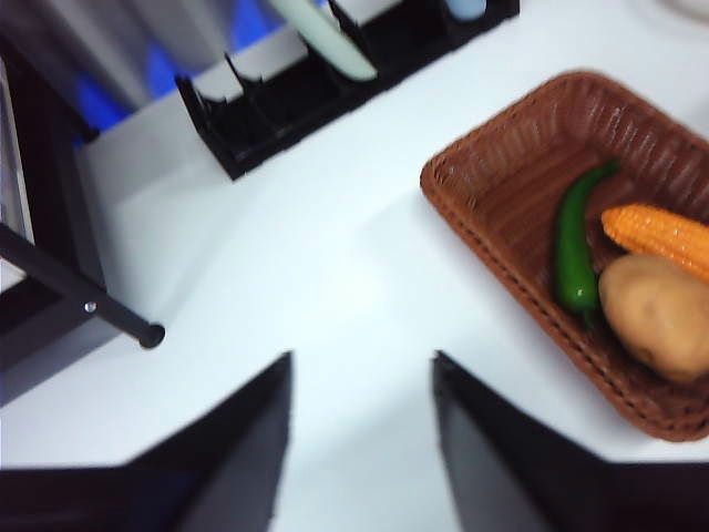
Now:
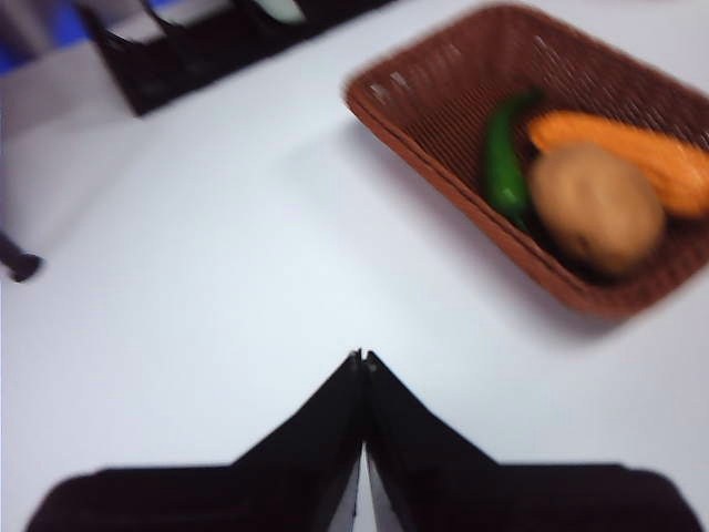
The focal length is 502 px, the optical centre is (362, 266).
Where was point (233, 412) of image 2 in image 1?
[331, 484]
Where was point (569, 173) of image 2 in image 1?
[639, 292]
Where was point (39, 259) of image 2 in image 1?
[161, 328]
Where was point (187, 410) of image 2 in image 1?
[293, 479]
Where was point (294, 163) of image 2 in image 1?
[373, 234]
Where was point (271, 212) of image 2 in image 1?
[355, 286]
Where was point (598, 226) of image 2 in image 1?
[664, 349]
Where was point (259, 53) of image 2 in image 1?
[338, 112]
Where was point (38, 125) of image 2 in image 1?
[146, 186]
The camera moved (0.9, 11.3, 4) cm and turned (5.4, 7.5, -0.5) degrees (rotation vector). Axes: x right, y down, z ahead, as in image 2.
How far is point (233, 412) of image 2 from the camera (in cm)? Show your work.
Match in image 1: (331, 484)
Lens distortion: small
Corrected for the turn = (331, 484) rotated by (-5.4, -7.5, 0.5) degrees = (259, 547)
Disparity in y = 547 - 412 = 135 px
Pixels from centre = 547 - 266 = 281 px
Depth = (focal length * move down - pixels from centre * move ahead) / disparity = (502 * 11.3 - 281 * 4) / 135 = (5672.6 - 1124) / 135 = 4548.6 / 135 = 33.7 cm
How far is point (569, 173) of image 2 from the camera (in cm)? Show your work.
Match in image 1: (639, 292)
Lens distortion: small
Corrected for the turn = (639, 292) rotated by (-5.4, -7.5, 0.5) degrees = (560, 339)
Disparity in y = 339 - 173 = 166 px
Pixels from centre = 339 - 266 = 73 px
Depth = (focal length * move down - pixels from centre * move ahead) / disparity = (502 * 11.3 - 73 * 4) / 166 = (5672.6 - 292) / 166 = 5380.6 / 166 = 32.4 cm
